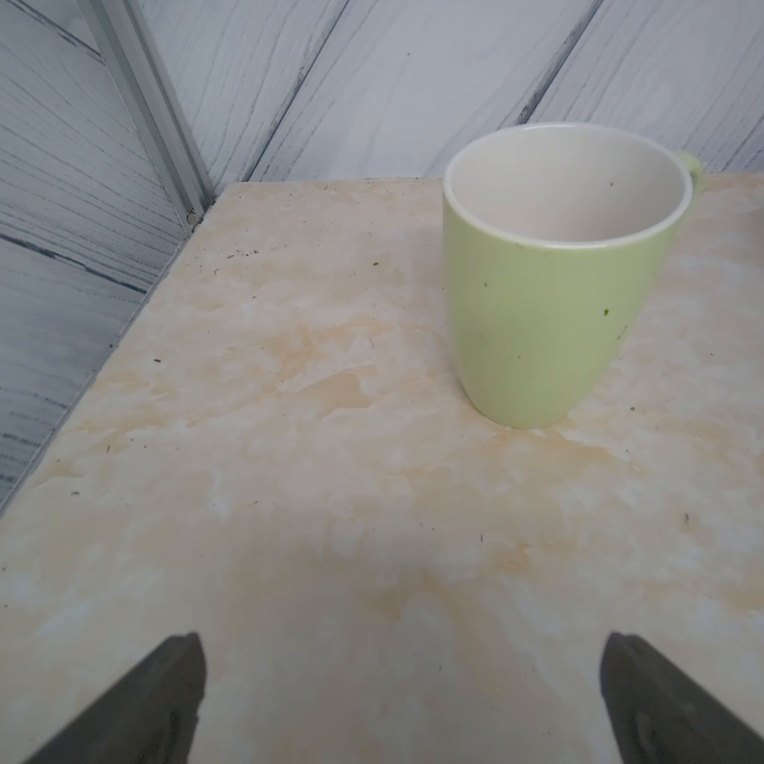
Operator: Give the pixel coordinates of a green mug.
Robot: column 551, row 298
